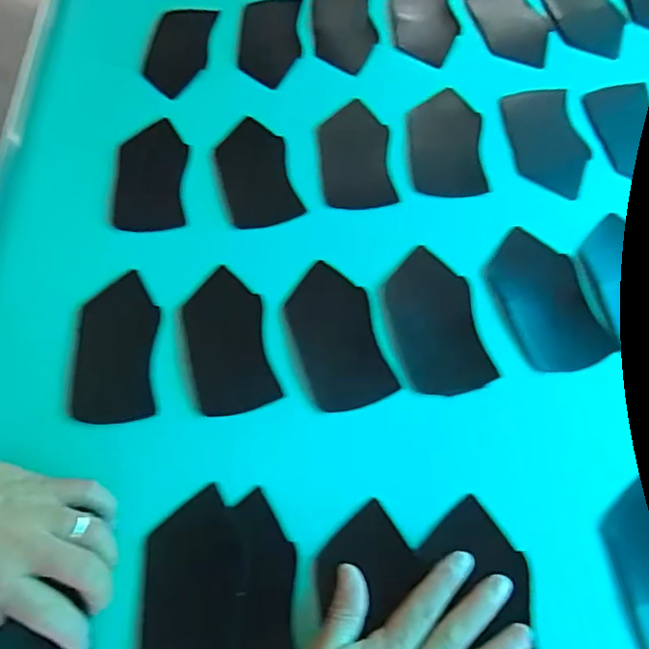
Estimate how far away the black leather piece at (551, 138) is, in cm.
54.0
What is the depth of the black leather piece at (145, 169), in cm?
51.8
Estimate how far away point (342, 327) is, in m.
0.446
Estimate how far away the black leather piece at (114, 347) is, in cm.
44.8
